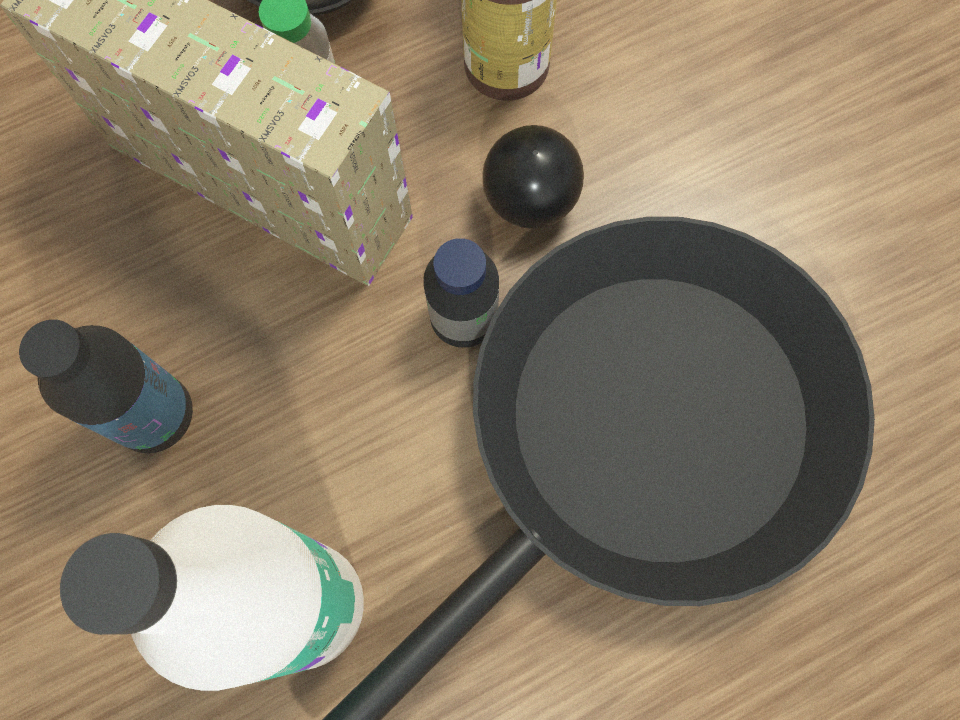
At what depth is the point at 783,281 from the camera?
1.933 ft

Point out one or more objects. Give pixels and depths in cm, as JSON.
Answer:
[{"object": "bottle", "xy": [217, 597], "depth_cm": 33.9}]

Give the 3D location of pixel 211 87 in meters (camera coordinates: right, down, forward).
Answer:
(-0.141, -0.144, 0.490)

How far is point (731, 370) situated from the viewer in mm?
605

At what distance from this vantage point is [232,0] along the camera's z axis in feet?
2.265

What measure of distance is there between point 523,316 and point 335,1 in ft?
0.932

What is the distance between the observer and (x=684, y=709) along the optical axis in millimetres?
552

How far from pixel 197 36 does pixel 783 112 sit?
40.1cm

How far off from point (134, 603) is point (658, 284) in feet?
1.400

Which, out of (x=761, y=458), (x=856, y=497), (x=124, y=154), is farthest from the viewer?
(x=124, y=154)

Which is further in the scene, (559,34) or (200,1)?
(559,34)

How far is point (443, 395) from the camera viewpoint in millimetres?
606

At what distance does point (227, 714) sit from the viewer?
21.78 inches

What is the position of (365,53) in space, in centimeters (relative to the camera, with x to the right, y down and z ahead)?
(-8.3, -22.3, 67.7)

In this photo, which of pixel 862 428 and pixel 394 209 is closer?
pixel 862 428

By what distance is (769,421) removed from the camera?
0.595 metres

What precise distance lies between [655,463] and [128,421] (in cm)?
31.8

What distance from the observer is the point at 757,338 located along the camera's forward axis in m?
0.610
